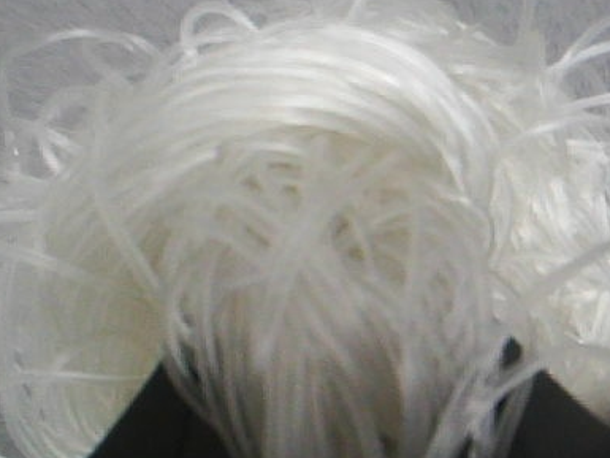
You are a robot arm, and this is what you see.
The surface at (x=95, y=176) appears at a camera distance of 0.134 metres.
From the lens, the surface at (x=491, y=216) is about 0.134 metres away.
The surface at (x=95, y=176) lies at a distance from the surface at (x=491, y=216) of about 0.068 metres.
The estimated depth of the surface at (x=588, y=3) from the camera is 0.375 metres.
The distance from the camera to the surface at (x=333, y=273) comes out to 0.102 metres.
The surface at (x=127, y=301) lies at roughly 0.140 metres from the camera.
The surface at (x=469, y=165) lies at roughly 0.131 metres from the camera.
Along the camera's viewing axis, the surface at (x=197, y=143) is 0.131 metres out.
